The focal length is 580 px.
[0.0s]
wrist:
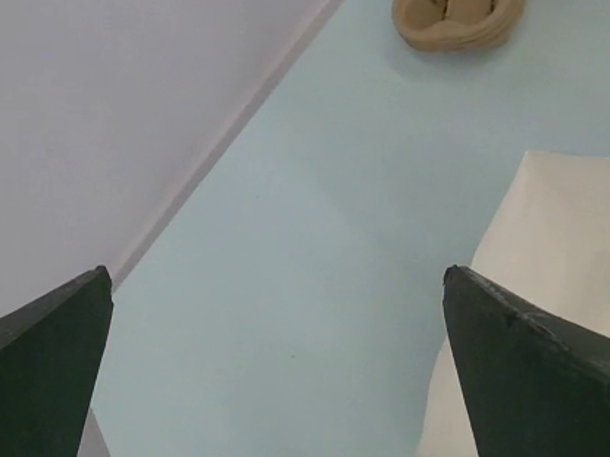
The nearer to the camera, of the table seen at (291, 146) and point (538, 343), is point (538, 343).
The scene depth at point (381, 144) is 547 mm.
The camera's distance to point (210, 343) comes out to 606 mm.
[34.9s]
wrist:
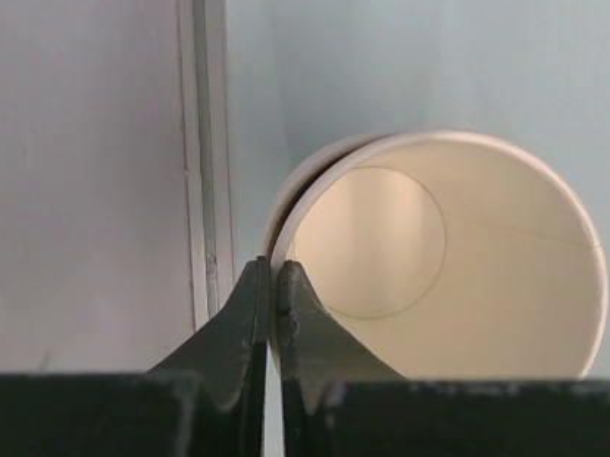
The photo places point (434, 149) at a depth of 165 mm.
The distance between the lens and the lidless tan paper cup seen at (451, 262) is 204 mm.
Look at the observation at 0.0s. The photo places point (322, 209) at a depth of 568 mm.
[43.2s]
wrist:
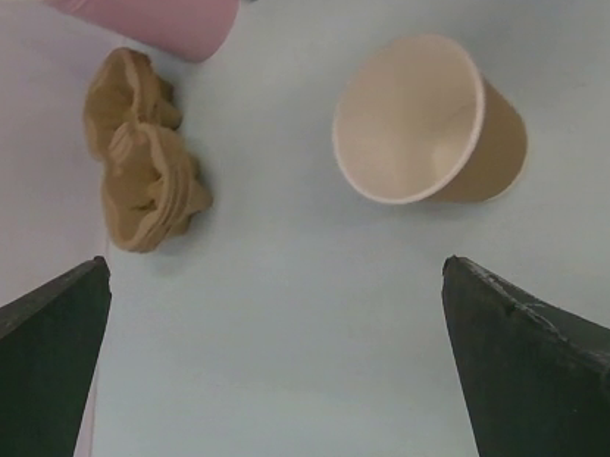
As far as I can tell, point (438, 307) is 364 mm from the camera.
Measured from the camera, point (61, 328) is 116 mm away.
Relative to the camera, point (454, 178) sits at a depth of 277 mm.
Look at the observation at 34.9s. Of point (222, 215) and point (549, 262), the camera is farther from point (222, 215).
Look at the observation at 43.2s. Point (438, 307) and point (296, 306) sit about 122 mm from each other.
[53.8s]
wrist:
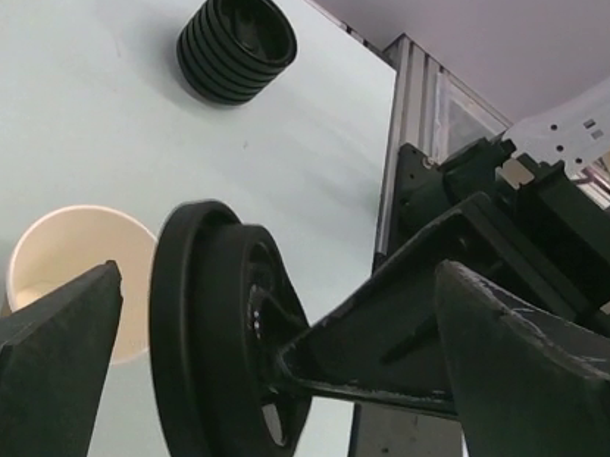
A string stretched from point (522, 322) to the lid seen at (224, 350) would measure 71 mm.
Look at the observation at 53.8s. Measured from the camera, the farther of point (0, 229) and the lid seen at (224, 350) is point (0, 229).
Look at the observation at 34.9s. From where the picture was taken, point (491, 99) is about 292 mm away.
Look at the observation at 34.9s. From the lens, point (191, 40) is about 363 mm away.
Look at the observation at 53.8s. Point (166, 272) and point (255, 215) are 359 mm apart.
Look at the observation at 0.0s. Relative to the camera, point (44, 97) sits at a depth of 528 mm.
